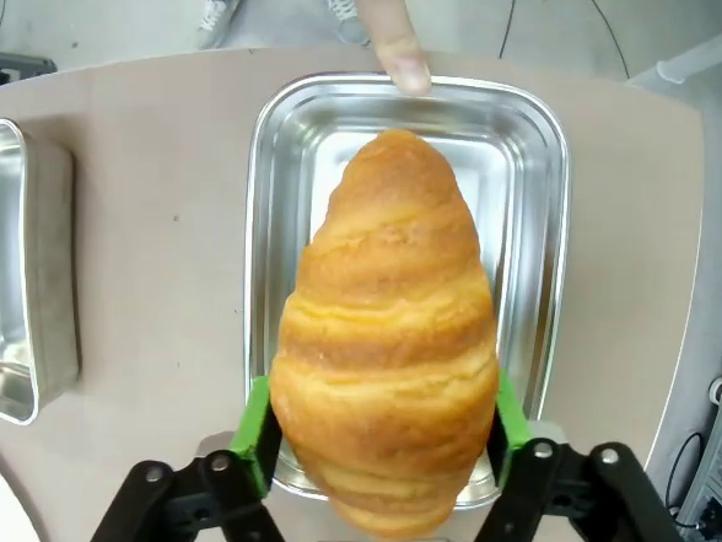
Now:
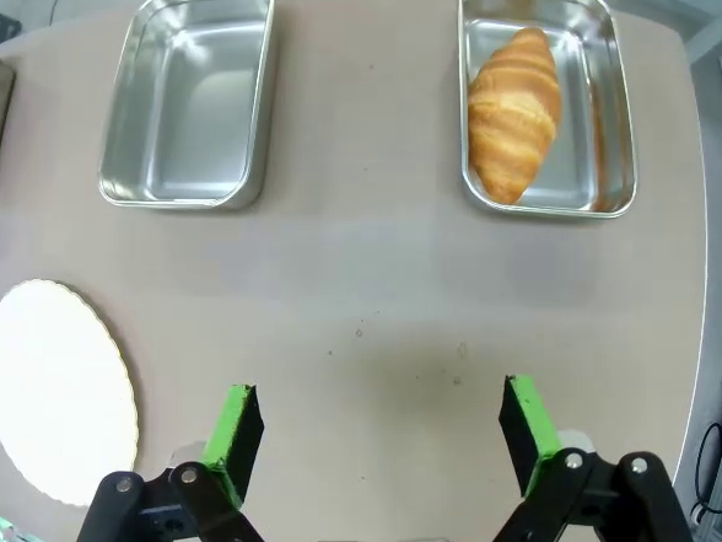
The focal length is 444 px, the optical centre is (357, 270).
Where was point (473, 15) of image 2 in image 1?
[318, 127]
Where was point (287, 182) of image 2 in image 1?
[104, 365]
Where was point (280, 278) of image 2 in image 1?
[118, 459]
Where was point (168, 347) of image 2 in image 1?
[47, 489]
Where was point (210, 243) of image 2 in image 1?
[53, 412]
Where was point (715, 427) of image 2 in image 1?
[696, 436]
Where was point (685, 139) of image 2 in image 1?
[664, 309]
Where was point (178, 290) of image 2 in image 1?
[40, 446]
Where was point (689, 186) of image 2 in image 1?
[649, 379]
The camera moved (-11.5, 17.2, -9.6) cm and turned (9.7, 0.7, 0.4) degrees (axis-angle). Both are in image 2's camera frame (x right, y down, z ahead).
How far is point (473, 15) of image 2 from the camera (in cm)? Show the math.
Same point in image 1: (318, 127)
Lens distortion: too large to triangulate
Estimated depth ≈ 30.9 cm
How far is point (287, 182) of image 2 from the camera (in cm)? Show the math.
Same point in image 1: (104, 365)
Lens distortion: too large to triangulate
Estimated depth ≈ 33.3 cm
